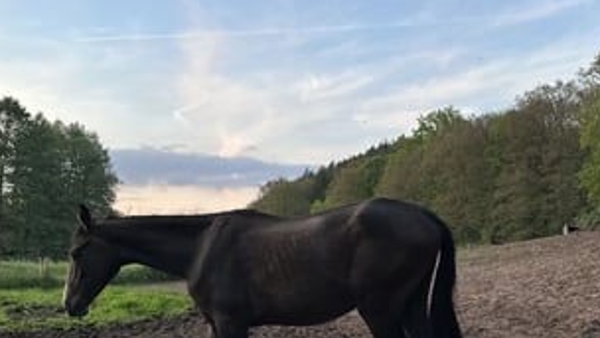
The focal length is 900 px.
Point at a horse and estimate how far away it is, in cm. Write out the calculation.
Location: (297, 293)
Endpoints: (72, 253), (458, 329)
Size in pixels = √((458 - 72)² + (329 - 253)²) = 393 px
Real size ≈ 201.6 cm
Depth = focal length × real size / size in pixels = 900 × 201.6 / 393 = 461.7 cm
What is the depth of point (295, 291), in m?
4.609
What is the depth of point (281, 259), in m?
4.626
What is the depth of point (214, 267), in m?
4.641
